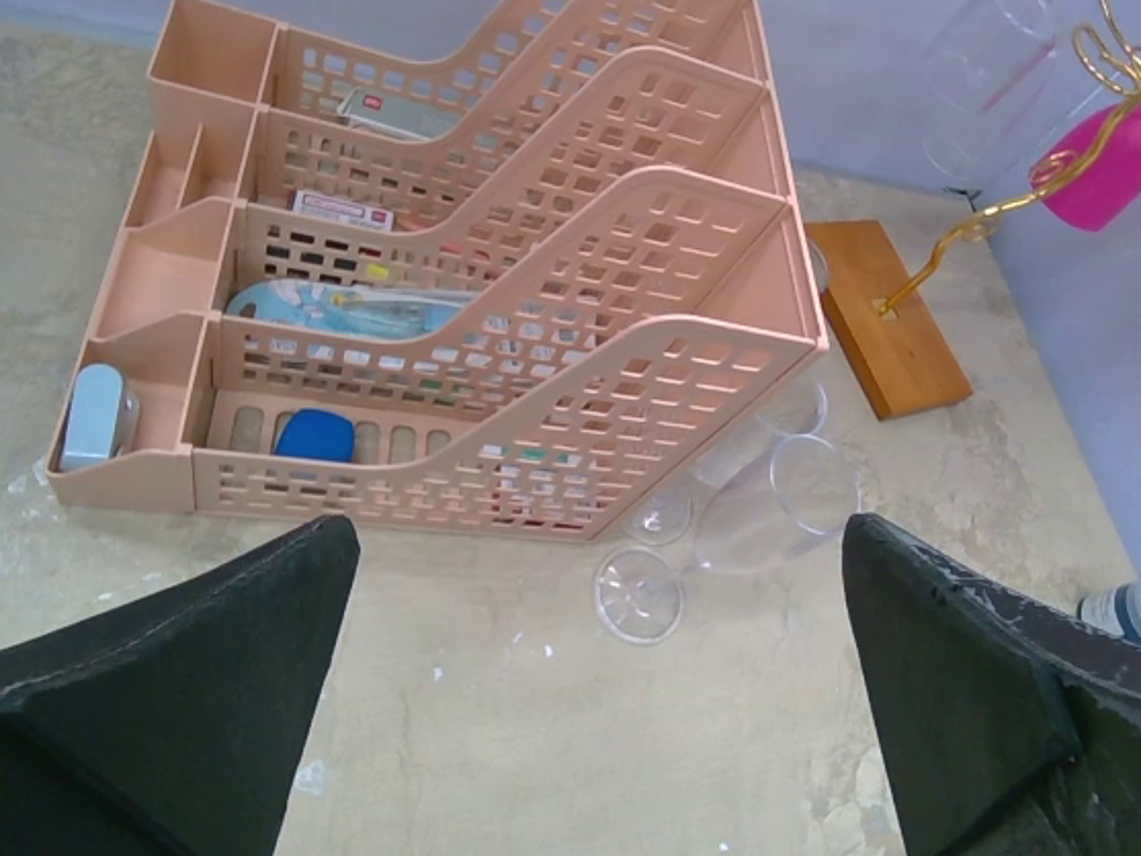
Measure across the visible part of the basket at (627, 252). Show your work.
Physical span ≈ 39.5 cm
Edges: (91, 326), (788, 178)
Apparent span = √((788 − 91)² + (326 − 178)²) = 713 px
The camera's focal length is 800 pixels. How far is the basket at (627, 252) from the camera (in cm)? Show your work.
Distance = focal length × physical span / apparent span = 800 × 39.5 / 713 = 44.3 cm
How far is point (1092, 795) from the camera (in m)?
0.069
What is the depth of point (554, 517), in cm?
51.1
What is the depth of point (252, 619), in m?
0.107
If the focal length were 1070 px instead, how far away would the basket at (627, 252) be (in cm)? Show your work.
Distance = focal length × physical span / apparent span = 1070 × 39.5 / 713 = 59.3 cm
